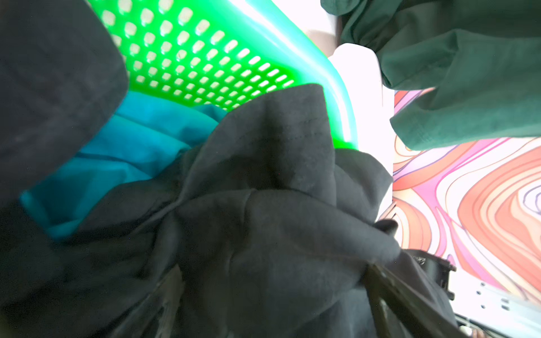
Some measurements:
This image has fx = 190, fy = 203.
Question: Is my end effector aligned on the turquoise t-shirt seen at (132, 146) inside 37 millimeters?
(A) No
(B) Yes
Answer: (A) No

